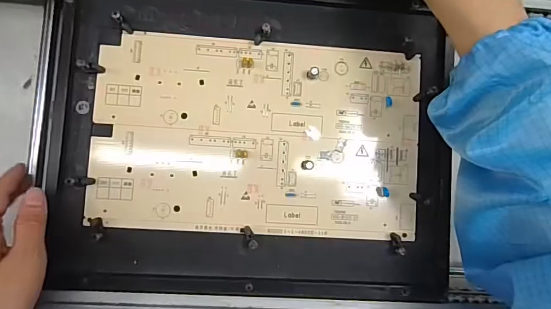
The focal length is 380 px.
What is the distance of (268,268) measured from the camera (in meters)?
0.34

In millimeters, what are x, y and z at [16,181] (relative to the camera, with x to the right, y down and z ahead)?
(-215, 22, 318)

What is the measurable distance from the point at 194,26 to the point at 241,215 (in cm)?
17.7

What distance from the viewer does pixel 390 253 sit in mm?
344

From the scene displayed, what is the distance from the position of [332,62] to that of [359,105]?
0.156ft

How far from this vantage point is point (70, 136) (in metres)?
0.33

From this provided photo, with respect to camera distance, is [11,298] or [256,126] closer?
[11,298]

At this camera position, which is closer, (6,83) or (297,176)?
(297,176)

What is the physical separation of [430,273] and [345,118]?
158mm

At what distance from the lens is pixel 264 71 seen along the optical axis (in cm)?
34.7

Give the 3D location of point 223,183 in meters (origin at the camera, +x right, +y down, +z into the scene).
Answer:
(-0.047, 0.026, 0.340)

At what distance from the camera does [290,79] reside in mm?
348

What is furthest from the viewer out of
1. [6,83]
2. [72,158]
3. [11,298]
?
[6,83]

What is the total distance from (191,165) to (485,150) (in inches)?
9.18

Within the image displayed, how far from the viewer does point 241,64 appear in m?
0.35

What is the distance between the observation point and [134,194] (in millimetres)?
335

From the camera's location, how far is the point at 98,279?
31.9cm

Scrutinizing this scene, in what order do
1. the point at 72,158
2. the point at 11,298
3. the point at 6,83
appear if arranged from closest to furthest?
the point at 11,298
the point at 72,158
the point at 6,83

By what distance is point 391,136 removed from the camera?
0.35 m

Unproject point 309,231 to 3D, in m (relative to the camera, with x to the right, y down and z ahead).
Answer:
(0.031, 0.069, 0.343)

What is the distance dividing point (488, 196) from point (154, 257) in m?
0.27

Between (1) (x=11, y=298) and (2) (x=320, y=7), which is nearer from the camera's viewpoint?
(1) (x=11, y=298)

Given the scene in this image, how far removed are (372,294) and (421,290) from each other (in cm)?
4.4
